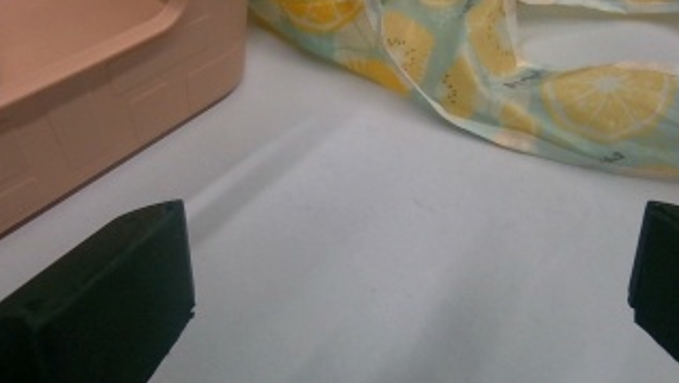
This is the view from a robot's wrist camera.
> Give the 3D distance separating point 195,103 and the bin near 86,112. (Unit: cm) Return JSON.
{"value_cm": 4.7}
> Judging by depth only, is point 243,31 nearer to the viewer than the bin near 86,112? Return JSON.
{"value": false}
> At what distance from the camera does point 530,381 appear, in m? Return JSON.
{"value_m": 0.145}
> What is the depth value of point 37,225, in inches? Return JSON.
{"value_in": 6.3}
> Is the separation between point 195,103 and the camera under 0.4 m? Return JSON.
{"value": true}
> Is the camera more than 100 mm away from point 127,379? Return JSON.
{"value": false}
